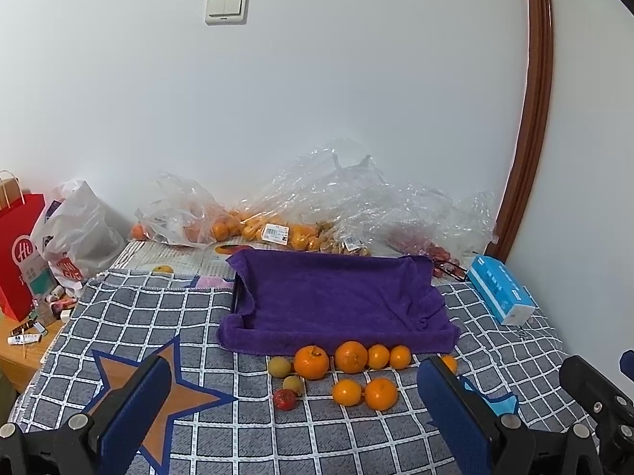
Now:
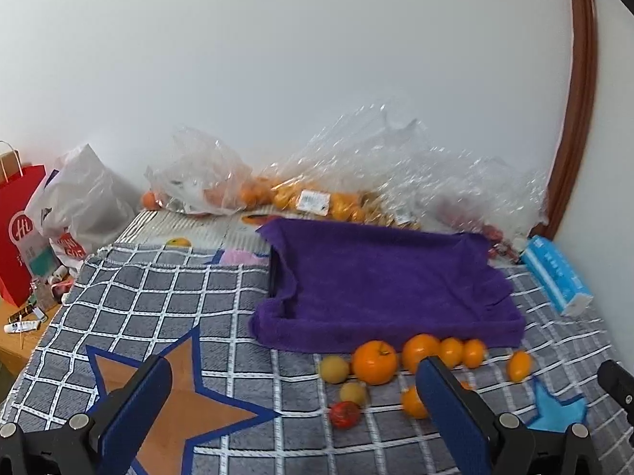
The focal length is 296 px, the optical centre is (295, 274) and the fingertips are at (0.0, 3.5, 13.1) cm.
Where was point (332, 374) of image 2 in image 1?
[277, 371]
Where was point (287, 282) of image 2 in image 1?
[248, 302]
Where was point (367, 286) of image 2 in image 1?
[316, 304]
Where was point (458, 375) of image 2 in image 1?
[387, 375]
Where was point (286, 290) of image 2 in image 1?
[246, 308]
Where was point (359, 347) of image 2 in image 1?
[298, 350]
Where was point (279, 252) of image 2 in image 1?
[242, 278]
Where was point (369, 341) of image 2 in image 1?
[306, 345]
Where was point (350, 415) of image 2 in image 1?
[287, 399]
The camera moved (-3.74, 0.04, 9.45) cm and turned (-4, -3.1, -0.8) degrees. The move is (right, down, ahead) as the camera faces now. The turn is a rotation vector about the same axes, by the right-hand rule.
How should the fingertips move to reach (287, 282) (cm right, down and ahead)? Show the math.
Match in image 1: (248, 302)
Lens distortion: small
With the camera's turn undone = (248, 302) rotated by (4, 3.1, 0.8) degrees = (264, 281)
Shift in x = 264 - 287 = -23 px
Pixels from centre = 264 - 295 = -31 px
Depth = (focal length × move right - pixels from centre × move ahead) / shift = (296 × (-3.74) - (-31) × 9.45) / (-23) = (-1107.04 - (-292.95)) / (-23) = -814.09 / (-23) = 35.4 cm
Right of the camera = (x - centre x) × depth / focal length = (287 - 295) × 35.4 / 296 = -1.0 cm
Down from the camera = (y - centre y) × depth / focal length = (282 - 274) × 35.4 / 296 = 1.0 cm
Offset = (right, down, depth) - fingertips = (-1.0, 1.0, 35.4) - (0.0, 3.5, 13.1) = (-1.0, -2.5, 22.3) cm
Would the fingertips close on that exact spot? no
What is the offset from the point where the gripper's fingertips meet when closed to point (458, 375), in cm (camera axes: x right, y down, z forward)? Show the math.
Match in image 1: (387, 375)
Lens distortion: too large to triangulate
Depth ≈ 27.2 cm
Right of the camera ≈ 17.8 cm
Down from the camera ≈ 11.0 cm
Offset = (right, down, depth) - fingertips = (17.8, 11.0, 27.2) - (0.0, 3.5, 13.1) = (17.8, 7.5, 14.1) cm
Would the fingertips close on that exact spot? no
